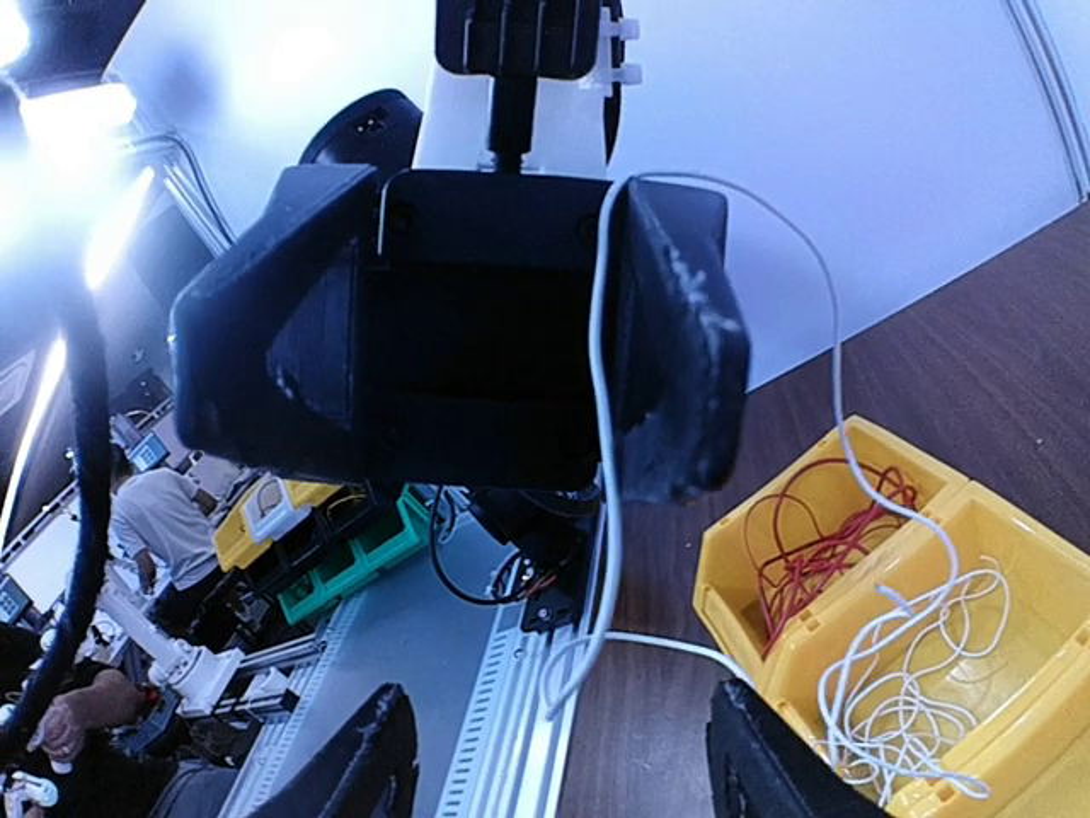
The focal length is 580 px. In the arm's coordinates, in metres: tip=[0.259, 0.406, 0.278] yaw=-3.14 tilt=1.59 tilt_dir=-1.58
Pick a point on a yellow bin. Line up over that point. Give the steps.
Yellow bin: at (724, 595)
Spot straight below the gripper: (562, 714)
Gap right in the picture ~ -0.010 m (measured parallel to the ground, though from here the point appears right of the landing spot)
Gap up in the picture ~ 0.249 m
Picture right, in the arm's axes = (cos(yaw), sin(yaw)) = (cos(-3.14), sin(-3.14)) = (-1.000, -0.002)
Picture up, in the arm's axes = (-sin(yaw), cos(yaw)) = (0.002, -1.000)
Move = gap right * picture right + gap up * picture up = -0.010 * (-1.000, -0.002) + 0.249 * (0.002, -1.000) = (0.010, -0.249) m
Goal = tip + move = (0.259, 0.406) + (0.010, -0.249) = (0.269, 0.157) m
Distance to move = sqrt(0.010**2 + (-0.249)**2) = 0.249 m
Lined up already (within 0.02 m)? 0.249 >= 0.02, so no
